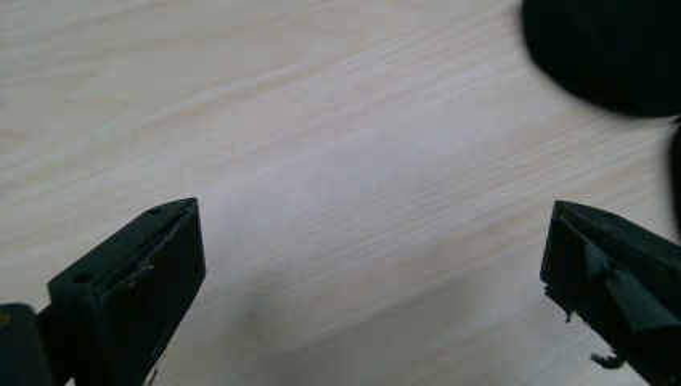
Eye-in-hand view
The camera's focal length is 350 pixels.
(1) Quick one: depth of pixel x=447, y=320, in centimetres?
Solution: It's about 11.7 centimetres away.
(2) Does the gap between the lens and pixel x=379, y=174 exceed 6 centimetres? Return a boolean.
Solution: True
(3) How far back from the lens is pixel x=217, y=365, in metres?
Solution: It's roughly 0.115 metres from the lens.
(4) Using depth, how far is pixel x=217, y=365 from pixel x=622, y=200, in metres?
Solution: approx 0.157 metres
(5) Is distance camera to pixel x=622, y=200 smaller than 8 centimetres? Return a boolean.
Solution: False
